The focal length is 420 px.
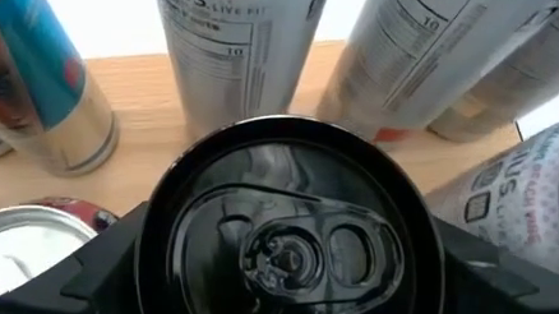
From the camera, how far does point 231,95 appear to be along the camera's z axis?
0.151m

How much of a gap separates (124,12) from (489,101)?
0.861 feet

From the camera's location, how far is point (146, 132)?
0.237 meters

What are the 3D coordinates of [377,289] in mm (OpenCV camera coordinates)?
(18, 24, 78)

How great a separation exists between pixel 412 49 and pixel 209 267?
0.104 metres

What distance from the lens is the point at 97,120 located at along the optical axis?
202 mm

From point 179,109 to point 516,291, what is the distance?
20.7 cm

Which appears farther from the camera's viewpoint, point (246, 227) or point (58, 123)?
point (58, 123)

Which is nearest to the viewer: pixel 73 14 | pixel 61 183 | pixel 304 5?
pixel 304 5

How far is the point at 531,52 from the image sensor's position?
0.176m

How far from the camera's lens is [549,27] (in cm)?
16.2

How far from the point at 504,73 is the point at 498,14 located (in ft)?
0.256

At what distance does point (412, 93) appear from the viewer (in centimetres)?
16.5

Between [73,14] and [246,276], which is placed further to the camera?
[73,14]

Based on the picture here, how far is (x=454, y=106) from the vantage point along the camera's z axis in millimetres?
224

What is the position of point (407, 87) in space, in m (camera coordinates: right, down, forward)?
(0.048, -0.026, 0.162)

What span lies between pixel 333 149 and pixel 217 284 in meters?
0.036

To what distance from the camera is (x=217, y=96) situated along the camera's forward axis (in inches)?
6.03

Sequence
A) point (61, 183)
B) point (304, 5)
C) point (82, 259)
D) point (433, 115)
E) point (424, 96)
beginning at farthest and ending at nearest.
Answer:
point (61, 183)
point (433, 115)
point (424, 96)
point (304, 5)
point (82, 259)

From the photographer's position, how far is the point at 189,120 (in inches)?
7.90

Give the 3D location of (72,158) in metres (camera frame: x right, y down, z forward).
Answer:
(-0.109, 0.001, 0.206)

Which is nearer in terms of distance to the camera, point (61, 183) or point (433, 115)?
point (433, 115)

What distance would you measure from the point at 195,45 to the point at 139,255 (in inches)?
3.00
